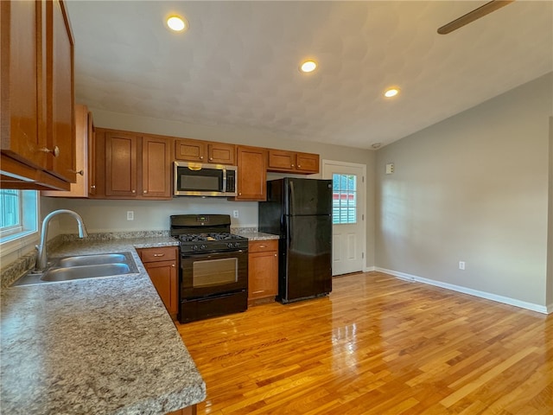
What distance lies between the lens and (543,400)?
1.84 m

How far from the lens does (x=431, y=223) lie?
14.5 ft

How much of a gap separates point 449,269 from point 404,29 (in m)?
3.45

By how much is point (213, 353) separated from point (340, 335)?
122 cm

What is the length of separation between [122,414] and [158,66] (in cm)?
265

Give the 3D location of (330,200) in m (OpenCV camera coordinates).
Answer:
(0.75, -0.10, 3.84)

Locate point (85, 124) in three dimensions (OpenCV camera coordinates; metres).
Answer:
(-1.44, -0.63, 2.08)

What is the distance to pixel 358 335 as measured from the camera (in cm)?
271

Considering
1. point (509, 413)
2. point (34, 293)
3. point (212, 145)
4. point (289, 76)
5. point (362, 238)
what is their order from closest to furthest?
1. point (34, 293)
2. point (509, 413)
3. point (289, 76)
4. point (212, 145)
5. point (362, 238)

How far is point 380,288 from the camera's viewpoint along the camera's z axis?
423 centimetres

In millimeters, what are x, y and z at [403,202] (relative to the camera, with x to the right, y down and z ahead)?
(2237, -83, 4832)

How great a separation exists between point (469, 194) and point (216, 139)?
3693 millimetres

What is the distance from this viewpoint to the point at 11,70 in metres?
0.52

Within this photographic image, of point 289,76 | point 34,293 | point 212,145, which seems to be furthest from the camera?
point 212,145

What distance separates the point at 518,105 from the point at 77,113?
190 inches

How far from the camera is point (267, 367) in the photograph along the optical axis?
7.20 feet

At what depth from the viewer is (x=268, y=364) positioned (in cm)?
224

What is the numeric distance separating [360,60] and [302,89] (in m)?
0.67

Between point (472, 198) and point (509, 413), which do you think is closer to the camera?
point (509, 413)

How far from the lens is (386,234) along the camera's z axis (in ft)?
16.9

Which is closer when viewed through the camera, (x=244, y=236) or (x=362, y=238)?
(x=244, y=236)

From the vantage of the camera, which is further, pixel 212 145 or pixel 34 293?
pixel 212 145

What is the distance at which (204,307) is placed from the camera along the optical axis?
3.05 meters
